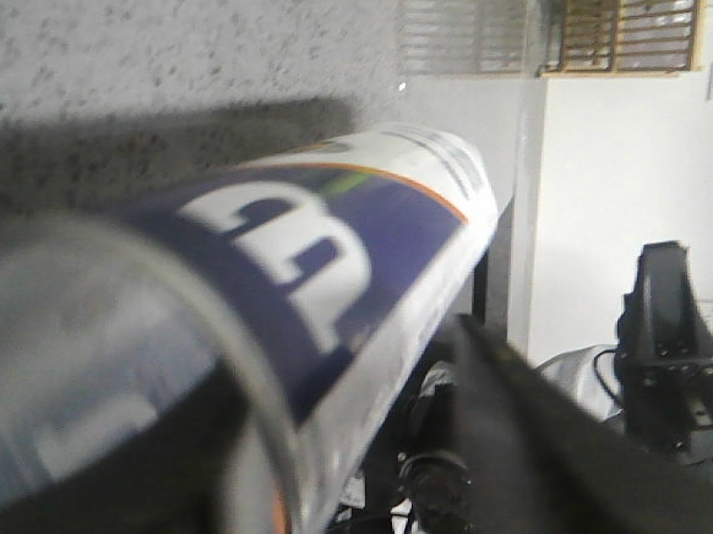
In terms of distance from the camera, by what margin does point column 275, row 183 exceed point column 131, row 276, in cm? Answer in JSON. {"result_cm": 3.3}
Which is further off, point column 359, row 26 or point column 687, row 298? Answer in JSON. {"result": "point column 687, row 298"}
Depth difference? point column 431, row 309 vs. point column 226, row 425. Give it in cm. Answer in JSON. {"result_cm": 6.1}
How far off is point column 320, row 256 from whoever took this picture, in cm? Answer in JSON. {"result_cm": 11.6}
